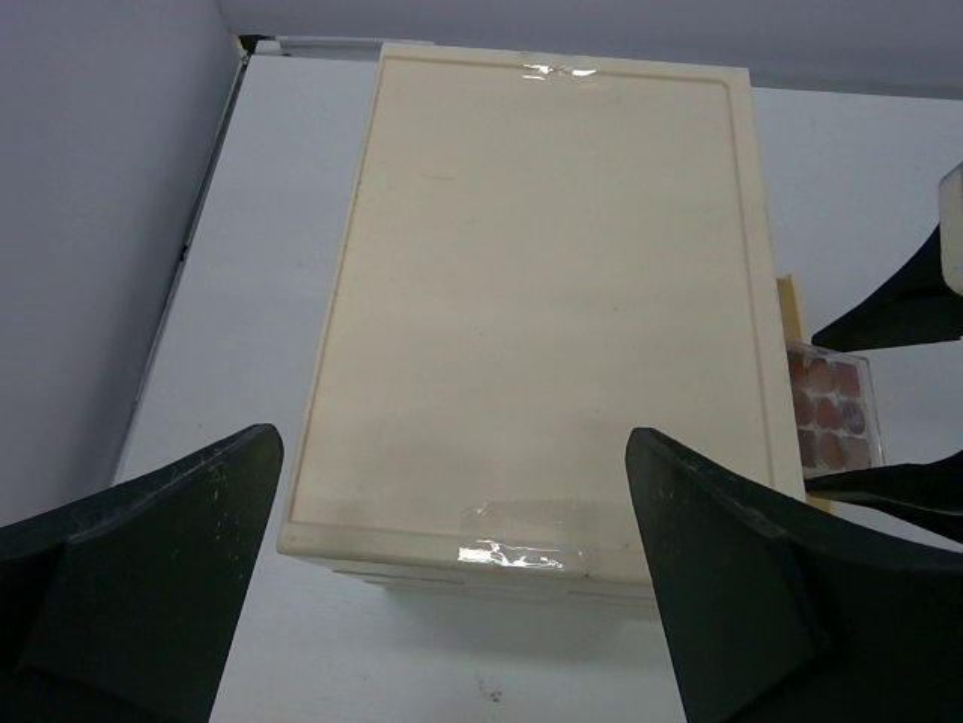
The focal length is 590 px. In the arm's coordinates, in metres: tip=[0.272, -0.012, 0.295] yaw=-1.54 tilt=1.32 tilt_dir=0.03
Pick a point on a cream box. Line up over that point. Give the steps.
Cream box: at (542, 271)
Going straight down, the gripper lands at: (454, 484)
Error right in the image ~ 0.032 m
Error up in the image ~ 0.082 m
Image right, in the arm's axes = (cos(yaw), sin(yaw)) = (cos(-1.54), sin(-1.54)) = (0.031, -1.000)
Image up, in the arm's axes = (-sin(yaw), cos(yaw)) = (1.000, 0.031)
Move = error right * image right + error up * image up = 0.032 * (0.031, -1.000) + 0.082 * (1.000, 0.031) = (0.083, -0.029) m
Target = tip + move = (0.272, -0.012) + (0.083, -0.029) = (0.355, -0.041) m
Length of the move = sqrt(0.083**2 + (-0.029)**2) = 0.088 m
Lined up before moving (within 0.02 m)? 0.088 >= 0.02, so no
